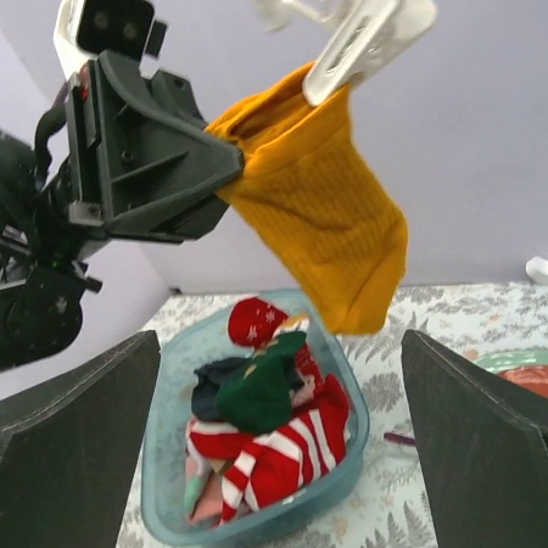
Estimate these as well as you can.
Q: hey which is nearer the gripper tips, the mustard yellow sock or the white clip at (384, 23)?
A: Should be the mustard yellow sock.
